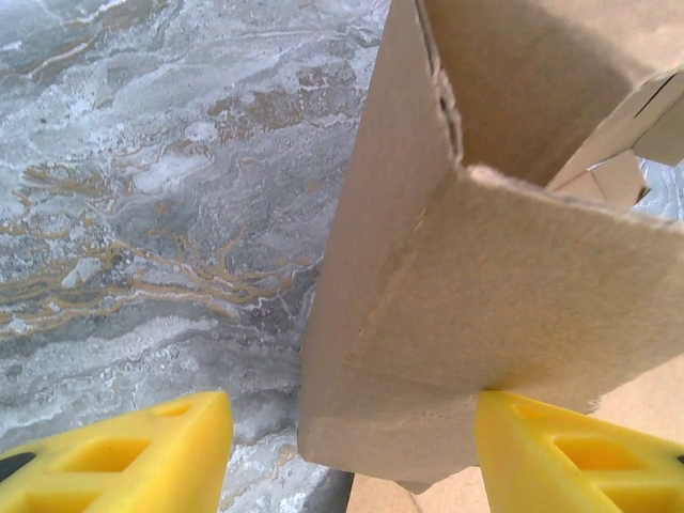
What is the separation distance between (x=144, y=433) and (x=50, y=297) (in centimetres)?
12.4

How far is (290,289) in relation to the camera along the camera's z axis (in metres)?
0.211

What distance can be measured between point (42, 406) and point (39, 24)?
0.179 m

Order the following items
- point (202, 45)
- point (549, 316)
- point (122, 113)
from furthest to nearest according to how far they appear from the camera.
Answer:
point (202, 45)
point (122, 113)
point (549, 316)

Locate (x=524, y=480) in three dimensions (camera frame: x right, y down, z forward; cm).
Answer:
(2.9, 3.7, 6.8)

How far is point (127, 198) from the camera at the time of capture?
190 mm

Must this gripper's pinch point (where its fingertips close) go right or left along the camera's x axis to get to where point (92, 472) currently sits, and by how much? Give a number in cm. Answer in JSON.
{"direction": "left", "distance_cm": 3.7}

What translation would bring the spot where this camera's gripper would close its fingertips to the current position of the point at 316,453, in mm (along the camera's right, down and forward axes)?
(-13, 38, 62)

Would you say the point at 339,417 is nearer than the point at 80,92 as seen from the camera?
Yes

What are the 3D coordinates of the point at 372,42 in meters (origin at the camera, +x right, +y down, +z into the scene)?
(0.019, -0.165, 0.321)

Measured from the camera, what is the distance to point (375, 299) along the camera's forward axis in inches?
2.84

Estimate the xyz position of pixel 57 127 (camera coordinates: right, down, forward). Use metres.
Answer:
(-0.131, -0.058, 0.187)

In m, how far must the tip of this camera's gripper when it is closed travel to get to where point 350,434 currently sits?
0.043

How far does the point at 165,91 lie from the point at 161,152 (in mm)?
38

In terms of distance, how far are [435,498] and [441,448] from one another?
9.0 centimetres

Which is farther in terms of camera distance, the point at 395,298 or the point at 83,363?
the point at 83,363

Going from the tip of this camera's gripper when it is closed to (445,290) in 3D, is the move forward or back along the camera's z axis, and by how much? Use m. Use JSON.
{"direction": "back", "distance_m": 0.027}

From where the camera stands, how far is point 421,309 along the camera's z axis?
0.070 meters

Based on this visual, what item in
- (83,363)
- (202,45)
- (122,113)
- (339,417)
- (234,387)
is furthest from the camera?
(202,45)

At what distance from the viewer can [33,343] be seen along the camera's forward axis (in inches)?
6.07

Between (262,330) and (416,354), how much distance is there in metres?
0.127

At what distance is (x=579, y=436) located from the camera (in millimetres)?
68

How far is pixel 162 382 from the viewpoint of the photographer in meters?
0.170

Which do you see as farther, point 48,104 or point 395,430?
point 48,104

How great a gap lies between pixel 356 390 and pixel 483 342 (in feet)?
0.124

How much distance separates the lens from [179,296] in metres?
0.185

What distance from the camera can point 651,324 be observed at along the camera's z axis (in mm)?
67
